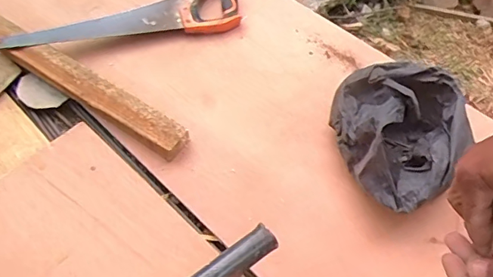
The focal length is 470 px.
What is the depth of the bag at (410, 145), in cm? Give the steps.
Edges: (401, 60), (401, 212)
Real size ~ 25.2 cm
Apparent size = 212 - 60 = 152 px
Depth = focal length * real size / apparent size = 470 * 25.2 / 152 = 77.9 cm
